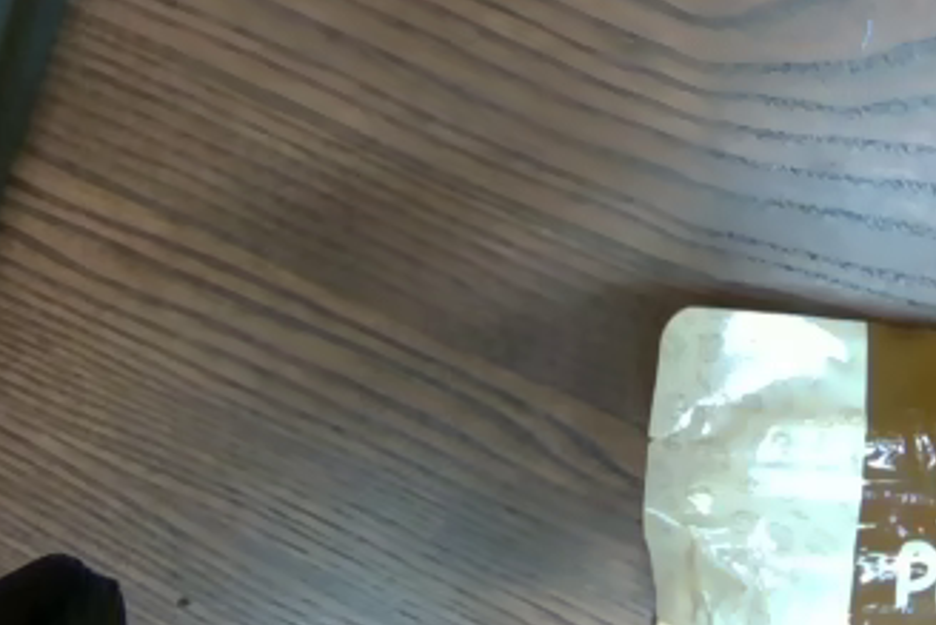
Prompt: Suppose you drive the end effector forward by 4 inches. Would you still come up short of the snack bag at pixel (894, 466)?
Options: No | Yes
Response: No

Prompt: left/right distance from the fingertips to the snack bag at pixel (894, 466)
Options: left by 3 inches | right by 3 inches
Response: right by 3 inches

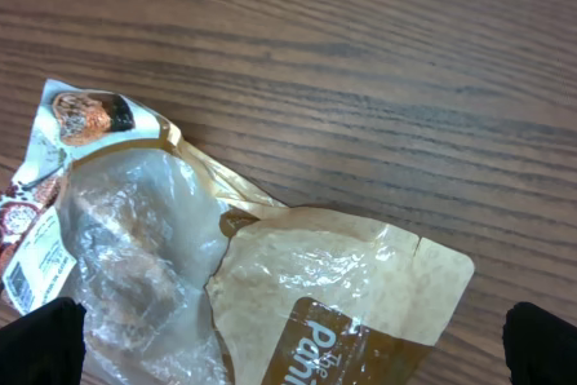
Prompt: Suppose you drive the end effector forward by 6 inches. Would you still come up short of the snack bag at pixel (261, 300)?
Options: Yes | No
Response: No

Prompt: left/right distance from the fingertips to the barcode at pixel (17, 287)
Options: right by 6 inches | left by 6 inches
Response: left by 6 inches

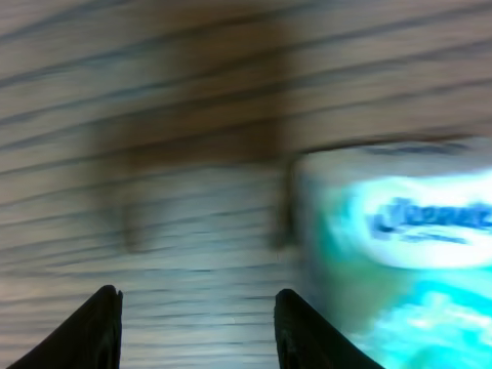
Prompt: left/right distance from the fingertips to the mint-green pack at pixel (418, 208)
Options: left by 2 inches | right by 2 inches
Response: right by 2 inches

